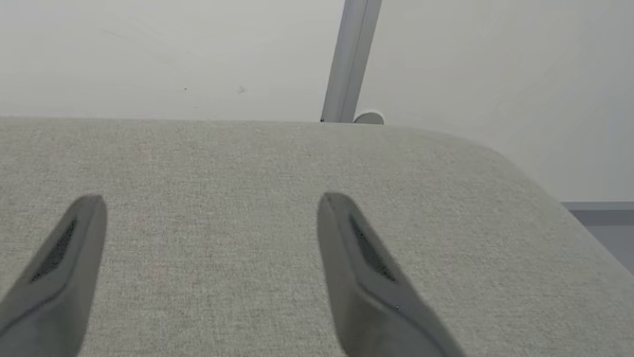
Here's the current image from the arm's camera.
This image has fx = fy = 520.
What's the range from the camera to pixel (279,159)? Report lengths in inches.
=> Around 15 in.
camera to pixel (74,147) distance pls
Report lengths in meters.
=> The depth is 0.35 m.
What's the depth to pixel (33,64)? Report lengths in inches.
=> Roughly 20 in.
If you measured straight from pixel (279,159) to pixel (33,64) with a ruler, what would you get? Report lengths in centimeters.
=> It comes to 31 cm.
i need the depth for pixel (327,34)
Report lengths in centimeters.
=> 59 cm or so.
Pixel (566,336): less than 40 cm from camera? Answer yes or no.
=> Yes.
